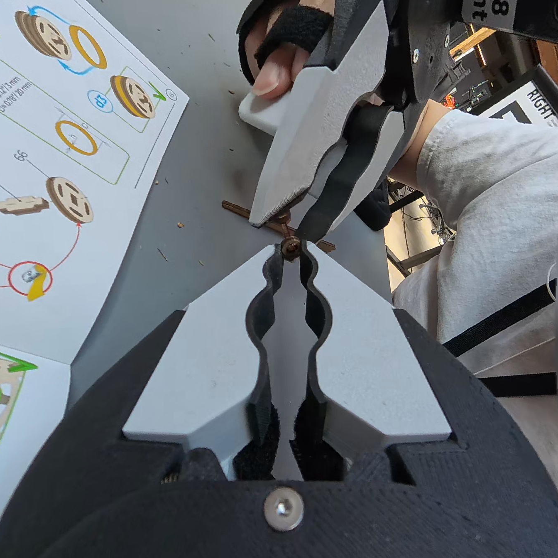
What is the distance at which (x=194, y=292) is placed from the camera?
14.6cm

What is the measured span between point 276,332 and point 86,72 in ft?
0.47

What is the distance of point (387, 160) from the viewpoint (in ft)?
0.60

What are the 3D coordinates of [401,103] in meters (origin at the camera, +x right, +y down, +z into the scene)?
(0.064, -0.092, 0.171)

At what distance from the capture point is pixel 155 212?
145mm

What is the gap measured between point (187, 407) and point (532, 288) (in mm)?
311

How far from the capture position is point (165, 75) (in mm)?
180

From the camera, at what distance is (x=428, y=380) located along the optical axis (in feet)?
0.24

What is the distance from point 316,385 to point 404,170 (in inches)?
16.12

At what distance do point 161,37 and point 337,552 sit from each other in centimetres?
23.6

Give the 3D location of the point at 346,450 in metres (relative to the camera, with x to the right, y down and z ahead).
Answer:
(0.015, 0.037, 0.071)

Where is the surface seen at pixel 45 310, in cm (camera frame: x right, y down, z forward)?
(-6.6, 0.9, 9.8)

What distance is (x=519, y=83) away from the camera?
0.75 metres

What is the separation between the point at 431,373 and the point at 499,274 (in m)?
0.28

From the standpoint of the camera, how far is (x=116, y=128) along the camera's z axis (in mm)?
143

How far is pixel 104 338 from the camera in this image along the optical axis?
0.366ft

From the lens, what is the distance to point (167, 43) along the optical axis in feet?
0.63
